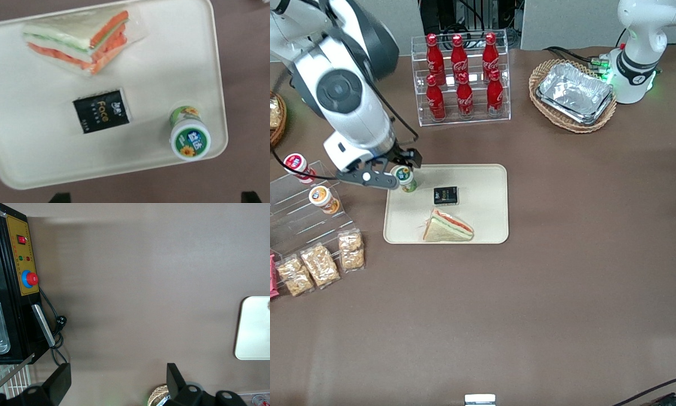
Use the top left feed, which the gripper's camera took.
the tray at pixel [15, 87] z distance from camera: 0.439 m
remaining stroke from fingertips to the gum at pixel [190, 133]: 0.231 m
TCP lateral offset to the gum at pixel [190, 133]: right by 0.026 m
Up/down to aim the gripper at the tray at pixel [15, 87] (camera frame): up
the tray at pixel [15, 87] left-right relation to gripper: left
